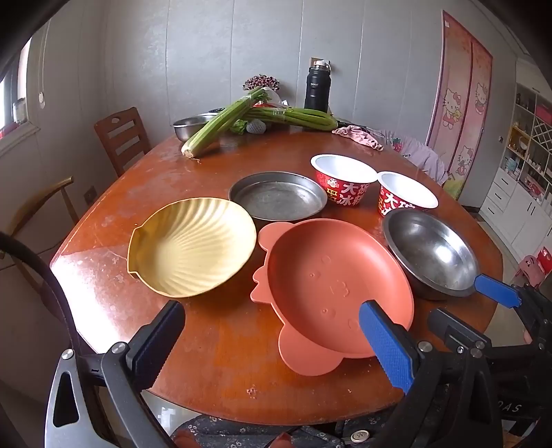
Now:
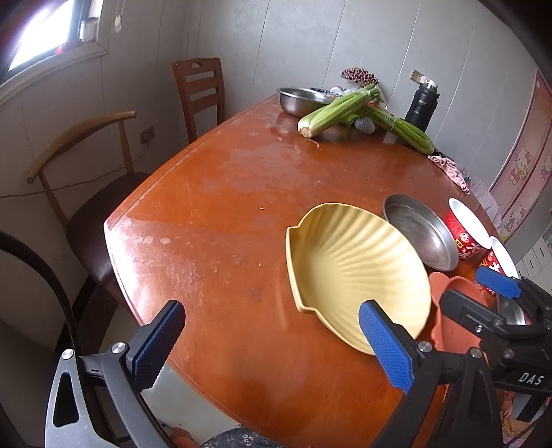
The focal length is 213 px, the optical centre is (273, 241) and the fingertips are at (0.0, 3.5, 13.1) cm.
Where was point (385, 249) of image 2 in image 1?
[216, 219]
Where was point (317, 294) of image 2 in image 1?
[156, 270]
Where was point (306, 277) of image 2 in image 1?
[150, 261]
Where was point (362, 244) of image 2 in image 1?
[198, 222]
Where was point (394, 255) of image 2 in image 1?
[224, 220]
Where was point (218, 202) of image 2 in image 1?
[111, 229]
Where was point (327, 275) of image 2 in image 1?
[168, 255]
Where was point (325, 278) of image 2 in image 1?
[165, 257]
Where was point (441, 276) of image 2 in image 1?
[283, 223]
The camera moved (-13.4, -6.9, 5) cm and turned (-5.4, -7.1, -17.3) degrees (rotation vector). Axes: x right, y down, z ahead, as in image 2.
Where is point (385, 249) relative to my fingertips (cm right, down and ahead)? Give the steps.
In image 1: (216, 219)
Lens distortion: too large to triangulate
Estimated depth ~ 20.2 cm
Right of the camera ~ 11.7 cm
Down from the camera ~ 0.9 cm
Offset = (right, down, depth) - fingertips = (11.7, 0.9, 20.2) - (0.0, 3.5, 13.1) = (11.7, -2.6, 7.1) cm
Between the fingers? no
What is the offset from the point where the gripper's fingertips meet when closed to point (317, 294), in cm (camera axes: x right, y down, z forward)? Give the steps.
In image 1: (156, 270)
Lens distortion: too large to triangulate
Estimated depth ~ 16.6 cm
Right of the camera ~ 3.5 cm
Down from the camera ~ 4.3 cm
Offset = (right, down, depth) - fingertips = (3.5, 4.3, 16.6) - (0.0, 3.5, 13.1) = (3.5, 0.8, 3.5) cm
Between the fingers? no
